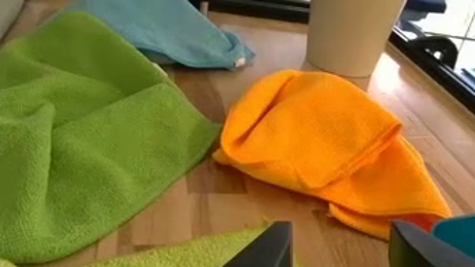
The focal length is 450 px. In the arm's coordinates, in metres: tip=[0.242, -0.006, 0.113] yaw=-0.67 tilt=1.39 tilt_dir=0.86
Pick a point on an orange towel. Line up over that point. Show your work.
Orange towel: pixel (313, 139)
Where the gripper would land: below the image
Error right in the image ~ 0.022 m
Error up in the image ~ 0.239 m
Image right, in the arm's axes = (cos(yaw), sin(yaw)) = (cos(-0.67), sin(-0.67)) = (0.784, -0.621)
Image up, in the arm's axes = (-sin(yaw), cos(yaw)) = (0.621, 0.784)
Move = error right * image right + error up * image up = 0.022 * (0.784, -0.621) + 0.239 * (0.621, 0.784) = (0.166, 0.174) m
Target = tip + move = (0.242, -0.006) + (0.166, 0.174) = (0.408, 0.168) m
Length of the move = sqrt(0.166**2 + 0.174**2) = 0.240 m
Already lined up (within 0.02 m)? 0.240 >= 0.02, so no
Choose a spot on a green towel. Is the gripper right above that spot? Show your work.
Green towel: pixel (22, 142)
Where the gripper would land: below the image
Error right in the image ~ -0.170 m
Error up in the image ~ 0.170 m
Image right, in the arm's axes = (cos(yaw), sin(yaw)) = (cos(-0.67), sin(-0.67)) = (0.784, -0.621)
Image up, in the arm's axes = (-sin(yaw), cos(yaw)) = (0.621, 0.784)
Move = error right * image right + error up * image up = -0.170 * (0.784, -0.621) + 0.170 * (0.621, 0.784) = (-0.028, 0.239) m
Target = tip + move = (0.242, -0.006) + (-0.028, 0.239) = (0.214, 0.233) m
Length of the move = sqrt((-0.028)**2 + 0.239**2) = 0.241 m
Lined up (within 0.02 m)? 0.241 >= 0.02, so no
